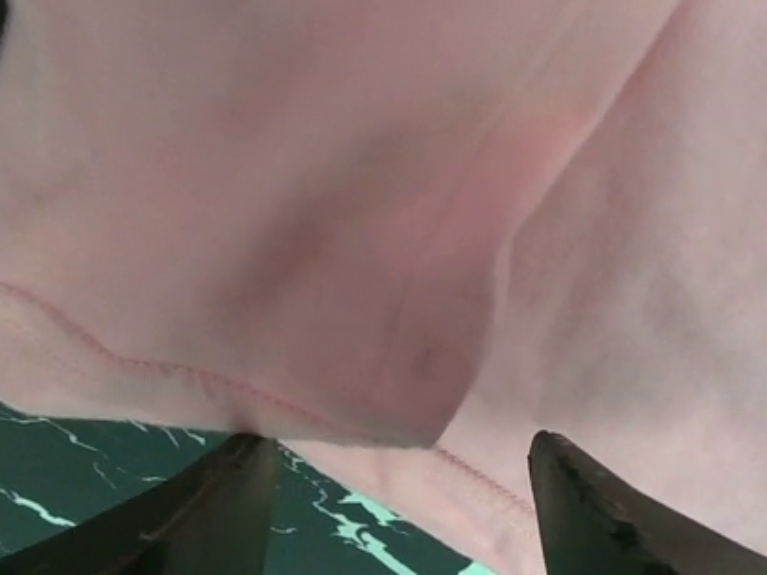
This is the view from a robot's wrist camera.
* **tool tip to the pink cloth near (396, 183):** 54 mm
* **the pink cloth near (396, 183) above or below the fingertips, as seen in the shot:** above
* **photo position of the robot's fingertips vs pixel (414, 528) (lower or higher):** higher
